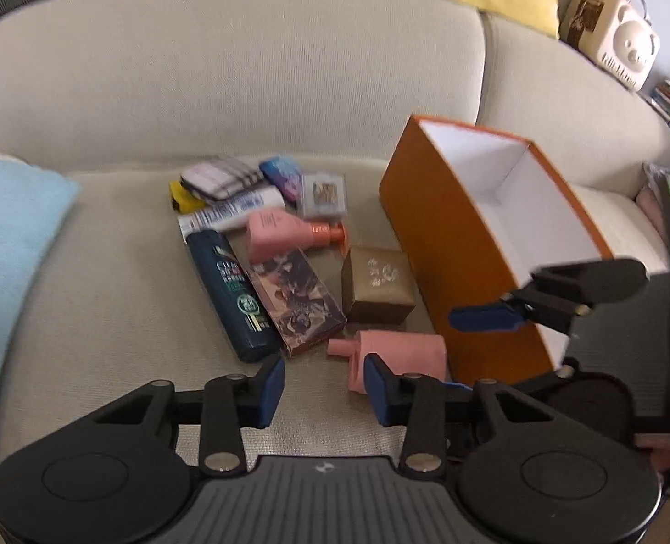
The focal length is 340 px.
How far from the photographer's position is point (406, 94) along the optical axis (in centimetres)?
46.5

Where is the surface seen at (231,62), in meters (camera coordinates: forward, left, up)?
(0.368, 0.131, 0.272)

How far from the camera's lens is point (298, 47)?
0.384m

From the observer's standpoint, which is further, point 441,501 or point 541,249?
point 541,249

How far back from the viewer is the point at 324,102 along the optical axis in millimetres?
441

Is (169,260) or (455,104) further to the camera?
(455,104)

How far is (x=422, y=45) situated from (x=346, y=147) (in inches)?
8.16

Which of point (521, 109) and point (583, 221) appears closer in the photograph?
point (583, 221)

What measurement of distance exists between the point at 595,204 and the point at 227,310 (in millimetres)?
759

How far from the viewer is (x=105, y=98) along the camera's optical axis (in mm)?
334

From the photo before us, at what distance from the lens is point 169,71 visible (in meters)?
0.347

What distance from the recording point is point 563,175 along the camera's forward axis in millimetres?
651

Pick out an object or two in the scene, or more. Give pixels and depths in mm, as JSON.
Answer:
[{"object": "orange box", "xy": [451, 268], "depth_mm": 307}, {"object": "pink flask", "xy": [395, 355], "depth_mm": 262}, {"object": "printed carton", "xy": [297, 304], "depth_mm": 300}, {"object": "gold box", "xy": [378, 291], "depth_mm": 299}, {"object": "sofa seat", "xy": [106, 231], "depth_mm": 324}, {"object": "dark blue bottle", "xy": [231, 291], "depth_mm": 285}]

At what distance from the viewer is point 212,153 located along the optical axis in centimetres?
43.4

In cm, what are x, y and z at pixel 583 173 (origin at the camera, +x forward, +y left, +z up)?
(66.4, -62.3, 25.0)

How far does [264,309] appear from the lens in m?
0.295

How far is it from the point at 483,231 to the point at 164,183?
0.370 metres

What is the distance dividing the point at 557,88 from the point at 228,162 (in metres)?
0.649
